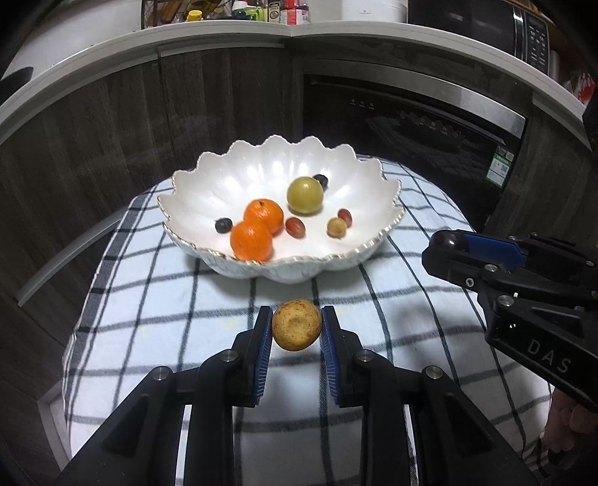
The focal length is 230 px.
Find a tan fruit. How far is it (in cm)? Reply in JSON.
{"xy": [296, 324], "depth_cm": 10.4}
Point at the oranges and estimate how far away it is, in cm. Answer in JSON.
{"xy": [258, 228], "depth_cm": 22.1}
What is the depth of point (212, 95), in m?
0.430
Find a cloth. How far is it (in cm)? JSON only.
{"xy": [157, 299], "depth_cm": 20.7}
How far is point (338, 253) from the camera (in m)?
0.247
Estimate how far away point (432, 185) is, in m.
0.367
